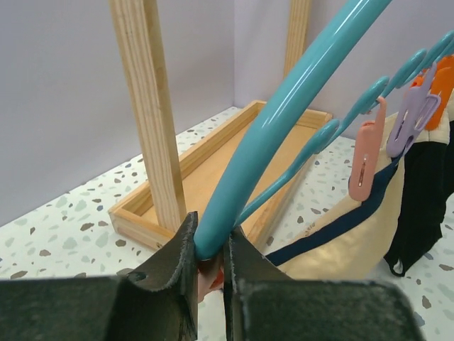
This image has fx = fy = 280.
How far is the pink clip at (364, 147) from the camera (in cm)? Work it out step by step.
Actual size ≈ 1.5 cm
Edge pixels: (355, 146), (379, 150)
Apparent size = sqrt((379 - 355)^2 + (150 - 146)^2) = 24 px
Distance from the camera = focal length * actual size / apparent size = 280 * 1.5 / 24 = 17.5 cm
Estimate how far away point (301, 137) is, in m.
0.75
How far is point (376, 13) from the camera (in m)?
0.09
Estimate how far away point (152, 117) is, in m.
0.30
